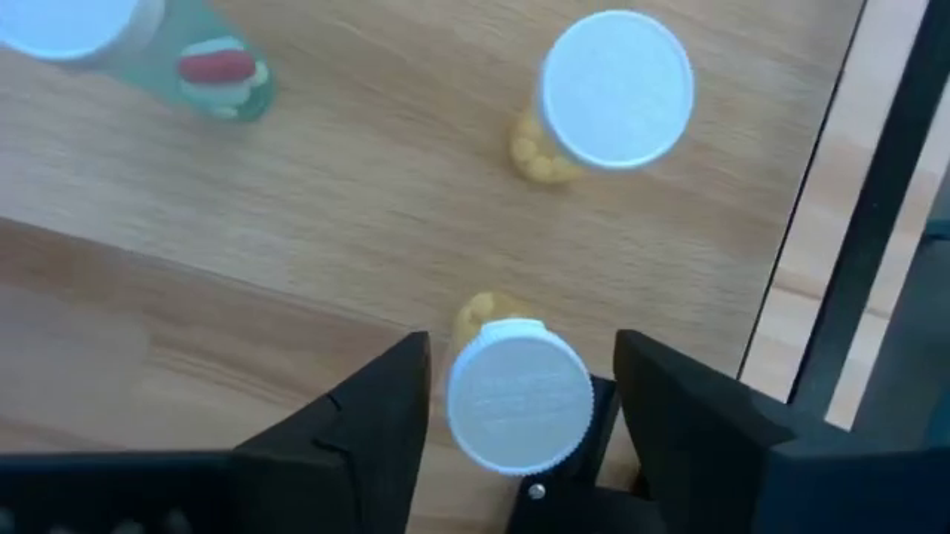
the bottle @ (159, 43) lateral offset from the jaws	left by 68 millimeters
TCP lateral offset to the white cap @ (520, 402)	left by 4 millimeters
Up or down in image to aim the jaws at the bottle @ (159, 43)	up
